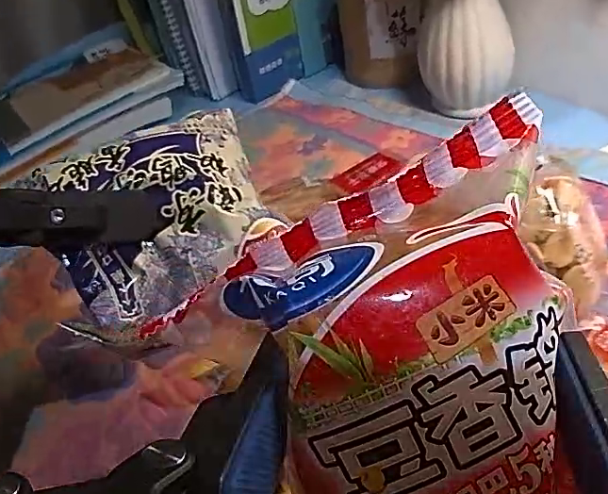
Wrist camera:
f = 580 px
Seen from the camera, of the spot at pixel [12, 493] and the spot at pixel [267, 111] the further one is the spot at pixel [267, 111].
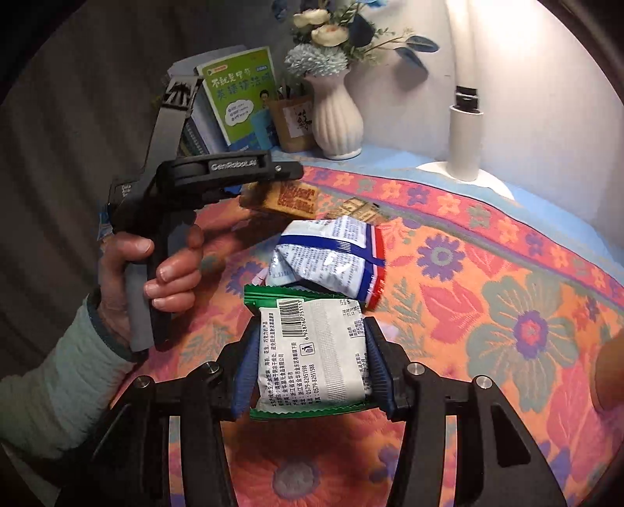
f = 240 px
Seen from the camera, of the spot at pixel [483, 98] and the spot at pixel [149, 176] the further one is the spot at pixel [483, 98].
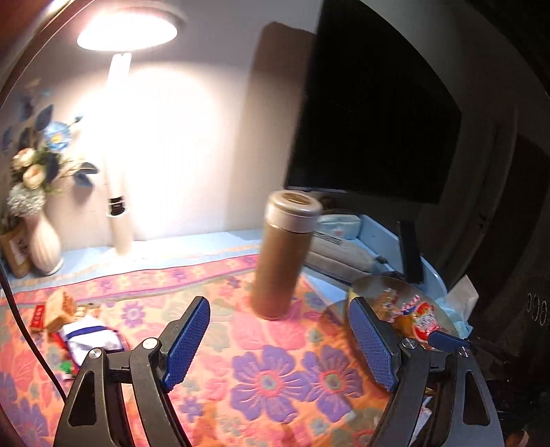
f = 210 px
Seen from the camera, of the spot at pixel [352, 199] and the spot at pixel [302, 237] the further one is the spot at pixel [352, 199].
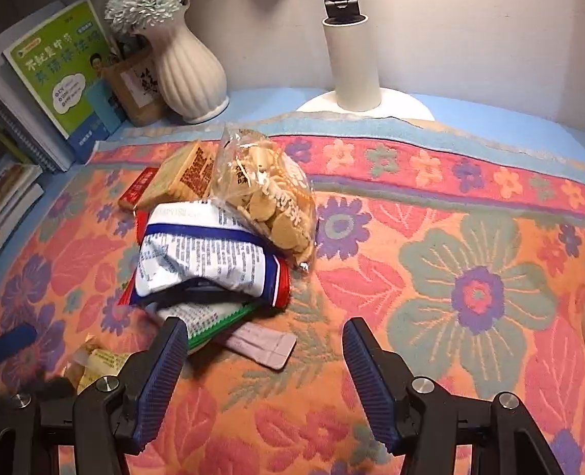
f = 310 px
Seen from the camera, of the spot at pixel [360, 141] and the spot at pixel [411, 86] the further one is the spot at pixel [411, 86].
